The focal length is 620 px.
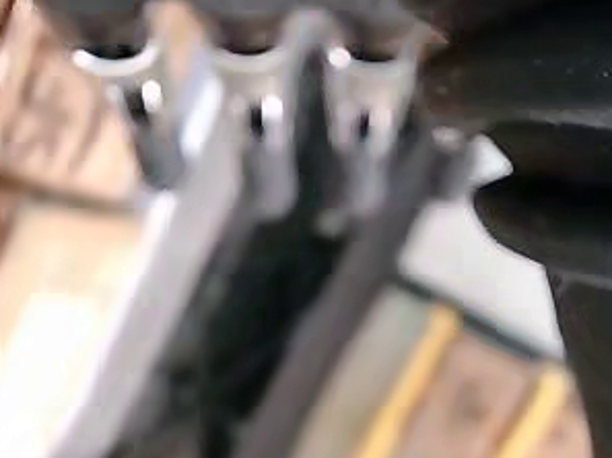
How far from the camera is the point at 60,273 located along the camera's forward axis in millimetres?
420

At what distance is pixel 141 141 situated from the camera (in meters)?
0.159

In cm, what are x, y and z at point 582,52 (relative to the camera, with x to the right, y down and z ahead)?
(2.2, -1.4, 5.5)

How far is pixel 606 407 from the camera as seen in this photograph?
67 millimetres

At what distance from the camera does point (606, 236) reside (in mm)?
62

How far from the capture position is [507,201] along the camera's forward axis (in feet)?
0.252

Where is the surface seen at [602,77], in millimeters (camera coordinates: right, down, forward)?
(24, -12, 54)

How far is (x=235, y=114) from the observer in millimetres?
154

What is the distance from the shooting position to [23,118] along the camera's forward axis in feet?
1.165

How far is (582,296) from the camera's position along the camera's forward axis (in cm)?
7.2

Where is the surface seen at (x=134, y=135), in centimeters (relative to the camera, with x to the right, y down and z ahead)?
(-4.2, -2.3, 15.8)

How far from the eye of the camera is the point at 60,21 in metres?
0.127
